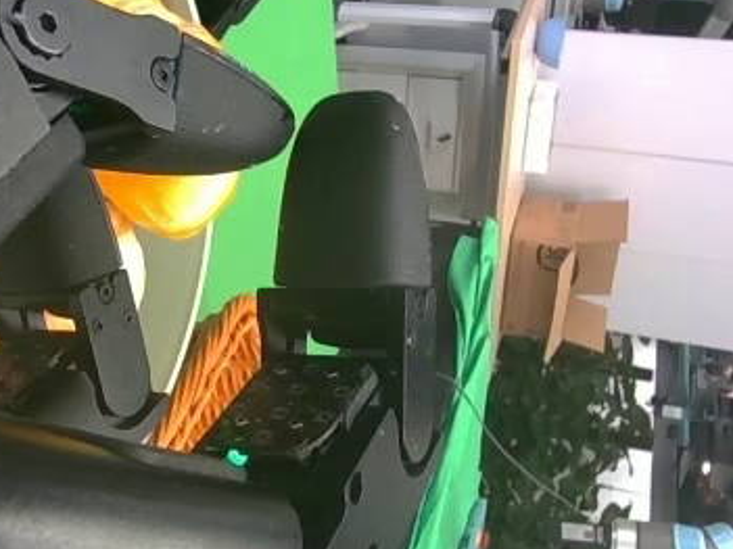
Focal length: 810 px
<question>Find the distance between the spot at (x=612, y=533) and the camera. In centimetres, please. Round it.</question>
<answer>122cm</answer>
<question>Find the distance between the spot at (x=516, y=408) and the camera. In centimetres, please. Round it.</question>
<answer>444cm</answer>
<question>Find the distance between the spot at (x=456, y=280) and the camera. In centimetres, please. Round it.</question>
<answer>128cm</answer>
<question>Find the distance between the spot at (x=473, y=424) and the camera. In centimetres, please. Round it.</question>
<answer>141cm</answer>
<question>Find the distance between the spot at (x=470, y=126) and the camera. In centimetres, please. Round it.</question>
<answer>227cm</answer>
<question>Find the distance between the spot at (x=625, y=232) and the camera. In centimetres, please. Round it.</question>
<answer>244cm</answer>
